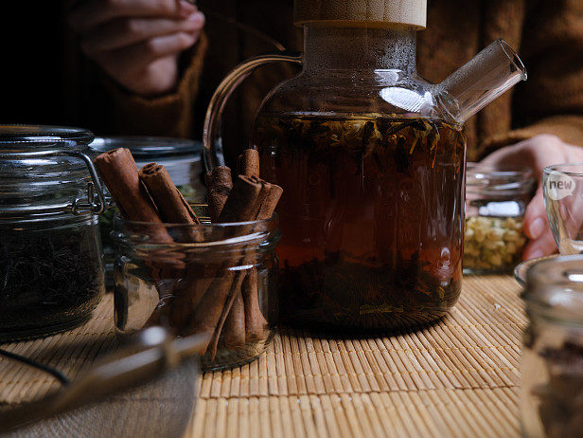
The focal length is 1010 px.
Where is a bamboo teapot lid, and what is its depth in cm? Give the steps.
Position in the image: (360, 7)
Opposite edges: (294, 4), (425, 9)
Size in pixels = sqrt((425 - 294)^2 + (9 - 4)^2) = 131 px
Real size ≈ 6.7 cm
Distance = focal length * real size / size in pixels = 1010 * 6.7 / 131 = 51.7 cm
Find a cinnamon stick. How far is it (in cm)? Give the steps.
Position in the image: (227, 281)
Opposite edges: (208, 356), (248, 178)
Size in pixels = sqrt((248 - 208)^2 + (356 - 178)^2) = 182 px
Real size ≈ 8.7 cm
Distance = focal length * real size / size in pixels = 1010 * 8.7 / 182 = 48.3 cm
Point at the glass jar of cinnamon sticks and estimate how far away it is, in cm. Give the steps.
Position in the image: (197, 256)
Opposite edges: (123, 148), (257, 355)
Size in pixels = sqrt((257 - 123)^2 + (355 - 148)^2) = 247 px
Real size ≈ 11.8 cm
Distance = focal length * real size / size in pixels = 1010 * 11.8 / 247 = 48.3 cm
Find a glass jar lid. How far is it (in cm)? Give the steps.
Position in the image: (150, 147)
Opposite edges: (89, 144), (201, 150)
Size in pixels = sqrt((201 - 89)^2 + (150 - 144)^2) = 112 px
Real size ≈ 7.2 cm
Distance = focal length * real size / size in pixels = 1010 * 7.2 / 112 = 64.9 cm
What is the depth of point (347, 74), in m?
0.537
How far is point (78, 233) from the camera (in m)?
0.531
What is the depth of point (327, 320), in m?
0.529
